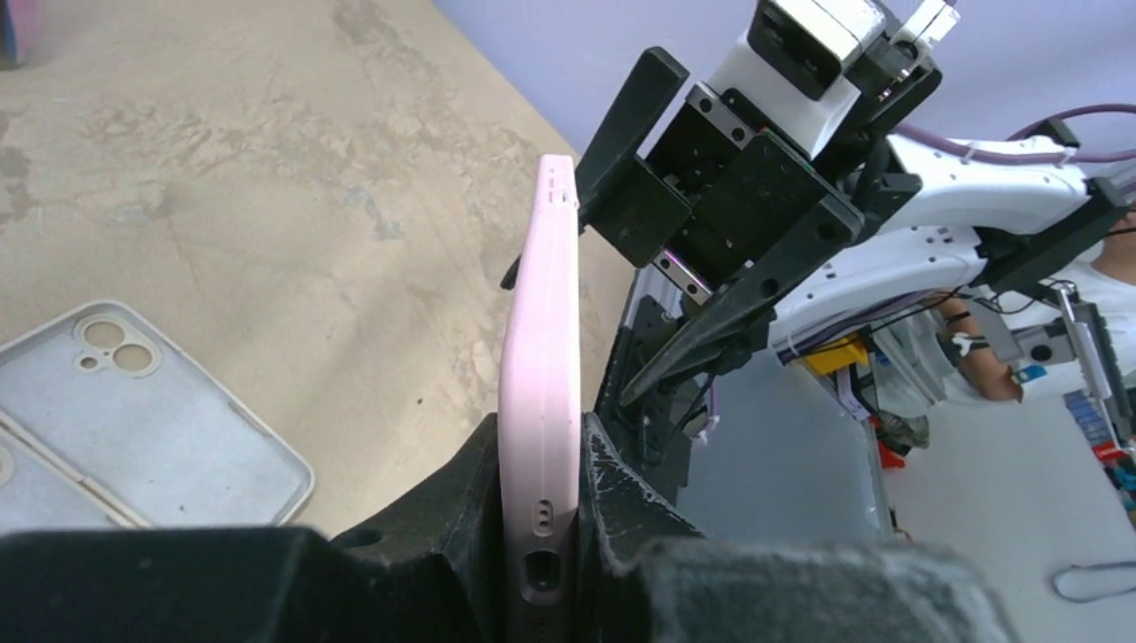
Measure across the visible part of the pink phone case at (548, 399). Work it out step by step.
Physical size ≈ 1.3 cm
Endpoints: (499, 399), (579, 399)
Size in pixels = 579 - 499 = 80 px
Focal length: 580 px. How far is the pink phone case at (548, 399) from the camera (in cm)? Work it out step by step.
Depth = focal length × physical size / size in pixels = 580 × 1.3 / 80 = 9.4 cm
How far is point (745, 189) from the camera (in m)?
0.26
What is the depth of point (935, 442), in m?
2.69
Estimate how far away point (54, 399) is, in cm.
27.4
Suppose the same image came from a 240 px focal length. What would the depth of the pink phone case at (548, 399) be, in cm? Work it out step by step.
Depth = focal length × physical size / size in pixels = 240 × 1.3 / 80 = 3.9 cm
